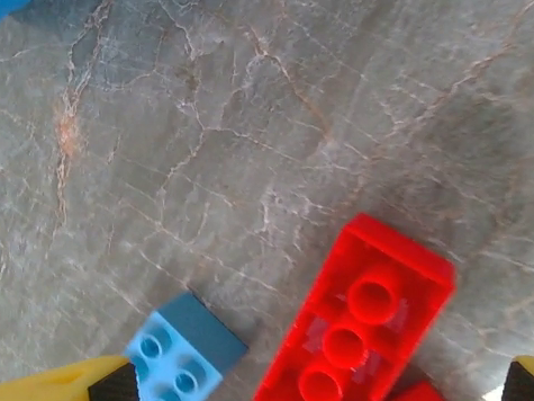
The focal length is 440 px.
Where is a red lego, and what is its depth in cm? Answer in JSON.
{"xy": [382, 287], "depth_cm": 11.9}
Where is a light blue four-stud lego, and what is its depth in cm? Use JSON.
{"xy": [182, 352], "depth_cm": 14.3}
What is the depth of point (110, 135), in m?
0.159
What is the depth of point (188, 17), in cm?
14.1
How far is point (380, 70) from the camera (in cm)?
12.7
